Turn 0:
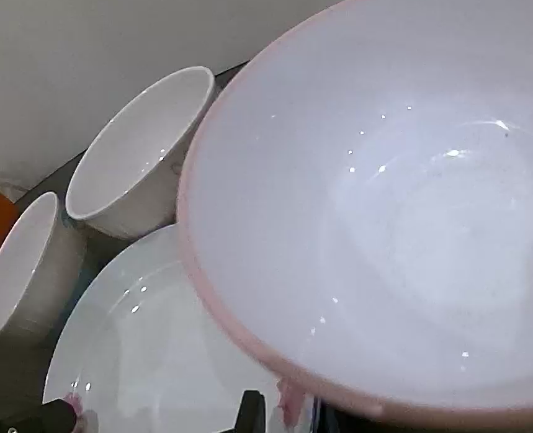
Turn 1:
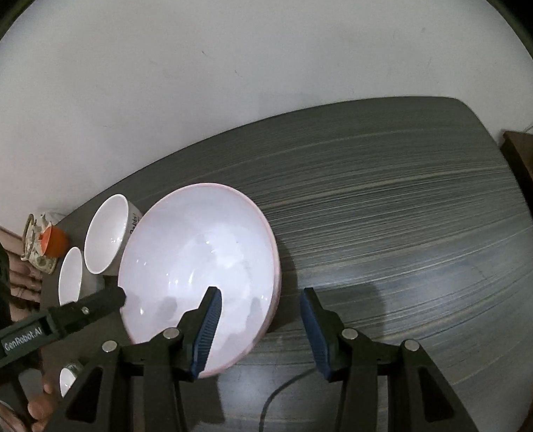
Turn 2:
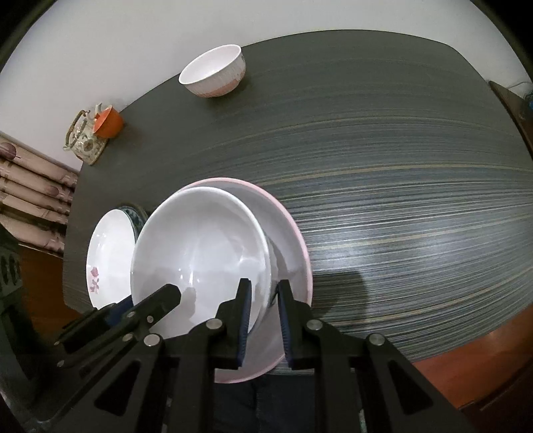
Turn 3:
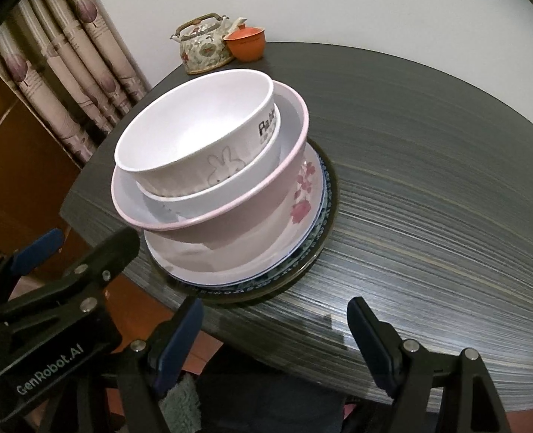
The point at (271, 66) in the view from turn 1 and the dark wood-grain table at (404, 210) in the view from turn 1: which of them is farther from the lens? The point at (271, 66) in the view from turn 1.
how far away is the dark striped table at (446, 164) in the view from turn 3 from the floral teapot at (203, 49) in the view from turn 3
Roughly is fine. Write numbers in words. Five hundred fifty-three millimetres.
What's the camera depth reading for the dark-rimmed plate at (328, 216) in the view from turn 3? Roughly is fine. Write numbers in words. One hundred seventy-eight millimetres.
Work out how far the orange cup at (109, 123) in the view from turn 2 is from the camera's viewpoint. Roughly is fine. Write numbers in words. Three hundred forty-three millimetres.
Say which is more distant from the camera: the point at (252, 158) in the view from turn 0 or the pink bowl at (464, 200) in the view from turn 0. The pink bowl at (464, 200) in the view from turn 0.
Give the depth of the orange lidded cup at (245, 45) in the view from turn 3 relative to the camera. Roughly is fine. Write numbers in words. Four hundred seventeen millimetres.
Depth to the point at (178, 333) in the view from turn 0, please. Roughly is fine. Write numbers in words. One hundred sixty-eight millimetres.
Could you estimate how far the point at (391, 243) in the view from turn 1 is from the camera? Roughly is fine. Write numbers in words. One hundred seventy-seven millimetres.
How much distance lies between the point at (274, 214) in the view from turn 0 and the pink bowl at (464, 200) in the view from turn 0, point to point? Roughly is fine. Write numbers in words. Seventy-eight millimetres.
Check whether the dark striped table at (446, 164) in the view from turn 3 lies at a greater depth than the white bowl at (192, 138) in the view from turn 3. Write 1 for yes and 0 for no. 1
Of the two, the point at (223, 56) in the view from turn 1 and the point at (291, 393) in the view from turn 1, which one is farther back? The point at (223, 56) in the view from turn 1.
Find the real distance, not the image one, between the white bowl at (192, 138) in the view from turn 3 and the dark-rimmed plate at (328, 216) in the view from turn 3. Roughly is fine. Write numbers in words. One hundred twenty-seven millimetres.
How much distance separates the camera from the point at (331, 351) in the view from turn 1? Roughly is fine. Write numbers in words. Sixty-five millimetres.
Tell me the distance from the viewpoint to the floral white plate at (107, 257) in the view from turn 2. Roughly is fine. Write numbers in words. Two hundred sixty-seven millimetres.
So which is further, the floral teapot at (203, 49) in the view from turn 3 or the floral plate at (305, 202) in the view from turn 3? The floral teapot.
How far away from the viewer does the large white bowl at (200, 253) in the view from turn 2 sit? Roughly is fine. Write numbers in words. One hundred sixty-eight millimetres.
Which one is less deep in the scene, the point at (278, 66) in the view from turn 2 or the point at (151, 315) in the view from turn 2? The point at (151, 315) in the view from turn 2.
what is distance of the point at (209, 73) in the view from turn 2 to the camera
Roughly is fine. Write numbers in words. Two hundred eighty millimetres.
